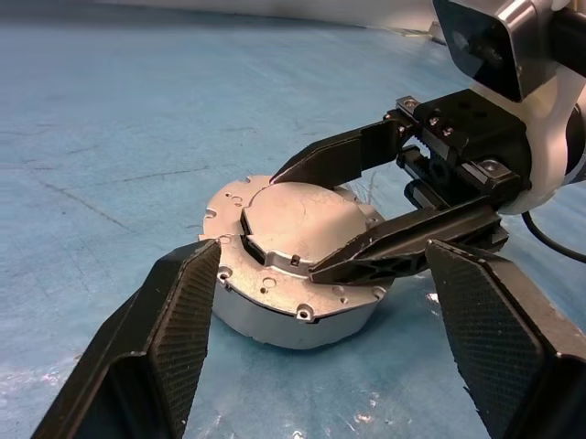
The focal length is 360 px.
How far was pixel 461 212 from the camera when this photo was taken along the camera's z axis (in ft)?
0.492

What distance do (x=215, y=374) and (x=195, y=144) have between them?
0.184 m

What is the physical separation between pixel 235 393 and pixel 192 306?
0.081 m

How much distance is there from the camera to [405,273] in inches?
6.10

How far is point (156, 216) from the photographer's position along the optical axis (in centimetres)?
21.0

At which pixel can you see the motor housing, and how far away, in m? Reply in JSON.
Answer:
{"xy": [276, 315], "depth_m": 0.142}

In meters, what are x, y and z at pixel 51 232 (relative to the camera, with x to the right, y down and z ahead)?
(-0.123, 0.005, 0.185)

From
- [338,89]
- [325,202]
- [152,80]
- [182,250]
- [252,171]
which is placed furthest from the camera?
[338,89]

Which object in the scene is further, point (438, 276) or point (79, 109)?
point (79, 109)

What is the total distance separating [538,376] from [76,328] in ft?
0.526

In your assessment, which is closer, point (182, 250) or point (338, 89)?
point (182, 250)

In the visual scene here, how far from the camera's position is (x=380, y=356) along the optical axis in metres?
0.172

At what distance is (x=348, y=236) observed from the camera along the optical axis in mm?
166

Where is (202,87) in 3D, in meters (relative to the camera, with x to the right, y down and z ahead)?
(-0.089, -0.136, 0.363)

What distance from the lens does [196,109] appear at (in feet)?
1.067

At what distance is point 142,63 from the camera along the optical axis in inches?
14.84

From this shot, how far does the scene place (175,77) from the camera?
1.205 ft
